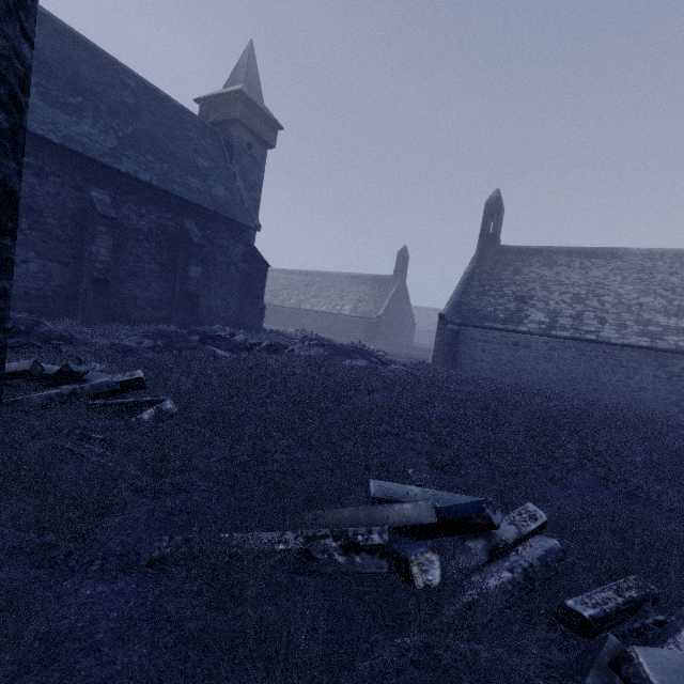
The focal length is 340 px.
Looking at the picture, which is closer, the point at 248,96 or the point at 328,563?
the point at 328,563

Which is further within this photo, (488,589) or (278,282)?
(278,282)

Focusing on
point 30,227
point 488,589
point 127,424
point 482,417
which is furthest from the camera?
point 30,227

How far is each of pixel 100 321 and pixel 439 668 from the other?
16385mm

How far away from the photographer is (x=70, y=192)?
1352 centimetres

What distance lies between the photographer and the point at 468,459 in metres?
5.02

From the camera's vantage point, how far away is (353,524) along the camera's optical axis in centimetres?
260

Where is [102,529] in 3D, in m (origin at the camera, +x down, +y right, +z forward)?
(1.37, -1.75, 2.50)

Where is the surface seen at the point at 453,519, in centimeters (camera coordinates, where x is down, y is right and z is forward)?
(139, 87, 268)

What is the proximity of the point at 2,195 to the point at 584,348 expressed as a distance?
20.8m

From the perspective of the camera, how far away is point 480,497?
351cm

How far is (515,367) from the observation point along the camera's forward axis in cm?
1870

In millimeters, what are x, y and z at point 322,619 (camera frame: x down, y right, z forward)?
(1495, -107, 1844)

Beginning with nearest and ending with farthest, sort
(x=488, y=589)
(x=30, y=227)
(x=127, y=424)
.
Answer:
(x=488, y=589)
(x=127, y=424)
(x=30, y=227)

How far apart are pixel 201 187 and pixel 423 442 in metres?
19.2

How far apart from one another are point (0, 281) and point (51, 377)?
2.28 m

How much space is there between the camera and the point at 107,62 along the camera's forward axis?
1669cm

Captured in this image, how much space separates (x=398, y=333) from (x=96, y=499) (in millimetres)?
45234

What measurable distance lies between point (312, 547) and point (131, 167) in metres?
18.3

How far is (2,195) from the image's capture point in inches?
119

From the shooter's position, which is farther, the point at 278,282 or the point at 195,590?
the point at 278,282

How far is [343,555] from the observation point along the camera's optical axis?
7.18 feet

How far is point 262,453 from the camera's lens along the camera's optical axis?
13.0 feet
